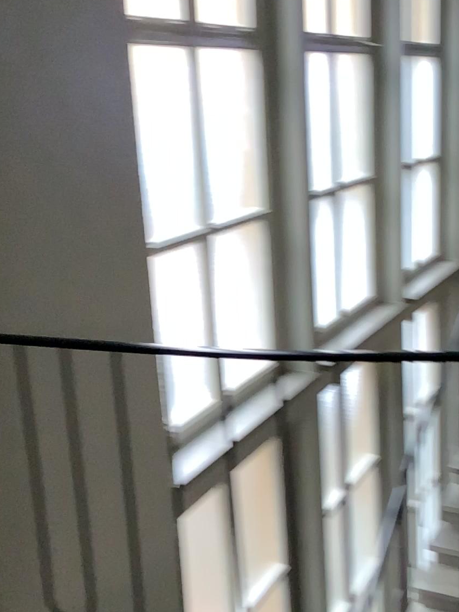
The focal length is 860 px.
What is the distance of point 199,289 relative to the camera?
3.99 m

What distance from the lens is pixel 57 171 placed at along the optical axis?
2.64m

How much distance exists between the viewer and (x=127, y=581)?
122 inches

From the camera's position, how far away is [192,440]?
12.6ft

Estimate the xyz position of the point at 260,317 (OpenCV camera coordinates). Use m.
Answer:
(0.17, 0.06, 4.57)

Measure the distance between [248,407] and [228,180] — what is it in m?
1.11

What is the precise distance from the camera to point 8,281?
8.12 ft

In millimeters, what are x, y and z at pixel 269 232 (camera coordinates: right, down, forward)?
(210, -388, 4556)

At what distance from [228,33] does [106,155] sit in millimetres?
1527

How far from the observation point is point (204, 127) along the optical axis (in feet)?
12.8

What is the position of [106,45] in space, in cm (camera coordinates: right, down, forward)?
(-40, -85, 283)

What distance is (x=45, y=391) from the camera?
2.64m

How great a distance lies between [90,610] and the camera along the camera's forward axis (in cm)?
291

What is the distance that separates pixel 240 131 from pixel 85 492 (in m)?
2.15

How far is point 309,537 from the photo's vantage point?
4.90m
